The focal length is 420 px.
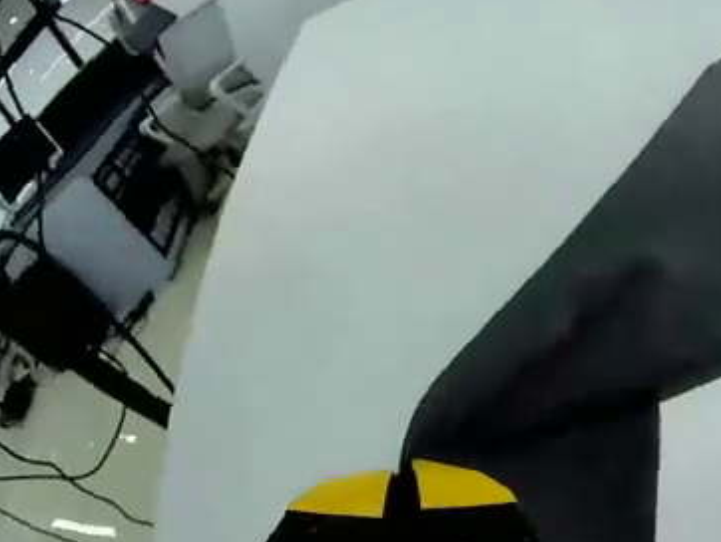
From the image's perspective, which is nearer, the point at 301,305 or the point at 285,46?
the point at 301,305

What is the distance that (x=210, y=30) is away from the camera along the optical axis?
1645 millimetres

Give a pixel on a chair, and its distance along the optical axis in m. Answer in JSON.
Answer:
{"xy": [202, 62], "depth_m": 1.744}

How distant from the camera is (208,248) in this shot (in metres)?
1.984

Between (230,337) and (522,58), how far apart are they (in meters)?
0.293

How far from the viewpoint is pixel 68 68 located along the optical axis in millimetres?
2529

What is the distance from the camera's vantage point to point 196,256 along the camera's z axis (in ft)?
6.552

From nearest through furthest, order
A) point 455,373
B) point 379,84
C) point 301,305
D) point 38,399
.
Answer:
1. point 455,373
2. point 301,305
3. point 379,84
4. point 38,399

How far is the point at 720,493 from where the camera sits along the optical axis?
77mm

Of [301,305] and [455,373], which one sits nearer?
[455,373]

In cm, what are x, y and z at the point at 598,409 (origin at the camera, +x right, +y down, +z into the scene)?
(7.3, 4.3, 11.1)

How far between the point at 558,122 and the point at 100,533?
6.020ft

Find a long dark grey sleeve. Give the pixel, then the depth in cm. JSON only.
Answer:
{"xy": [680, 260], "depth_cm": 12.7}

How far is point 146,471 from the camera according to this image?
4.171 feet

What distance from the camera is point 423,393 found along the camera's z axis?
152 millimetres

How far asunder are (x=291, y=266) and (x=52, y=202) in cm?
186.7

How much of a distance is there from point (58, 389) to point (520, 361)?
8.580 ft

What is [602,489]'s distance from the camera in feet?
0.315

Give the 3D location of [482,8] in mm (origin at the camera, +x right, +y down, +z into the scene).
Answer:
(136, -305, 407)

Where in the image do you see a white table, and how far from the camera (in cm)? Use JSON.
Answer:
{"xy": [441, 140], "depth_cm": 25.6}
